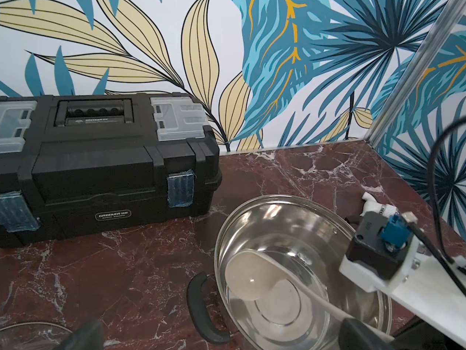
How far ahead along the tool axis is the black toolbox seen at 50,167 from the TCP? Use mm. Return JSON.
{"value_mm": 266}

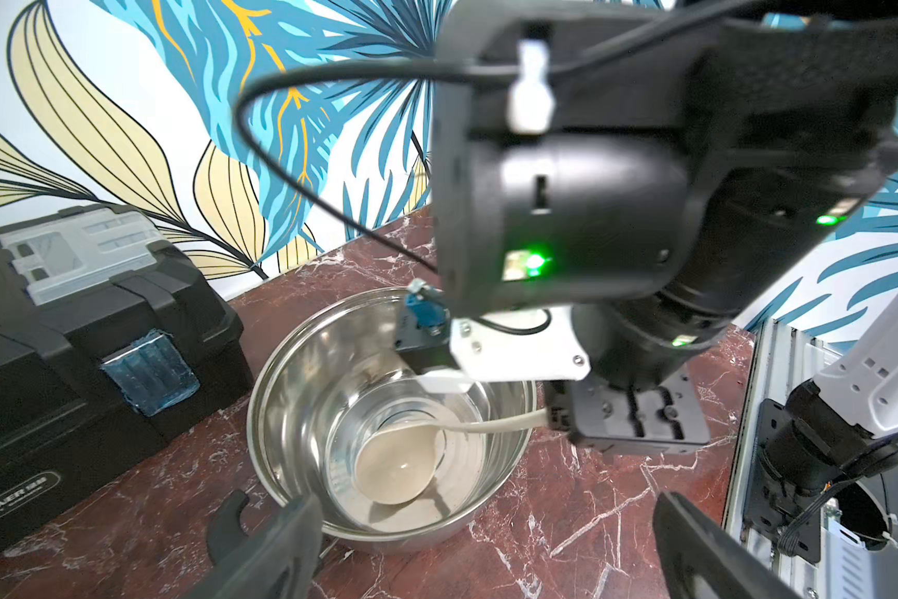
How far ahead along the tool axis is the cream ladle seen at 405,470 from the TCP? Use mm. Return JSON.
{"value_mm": 193}

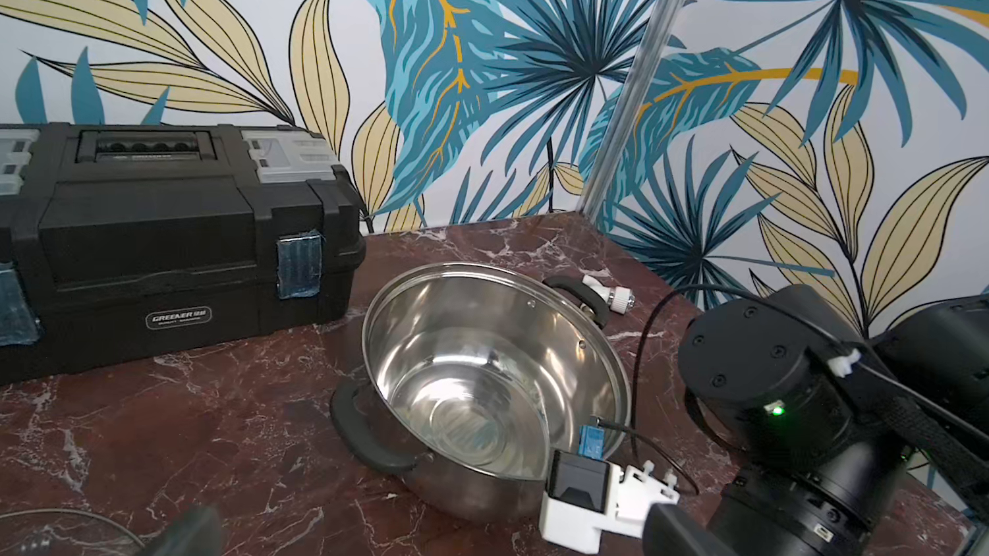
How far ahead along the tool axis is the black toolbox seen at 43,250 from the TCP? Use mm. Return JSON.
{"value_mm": 271}

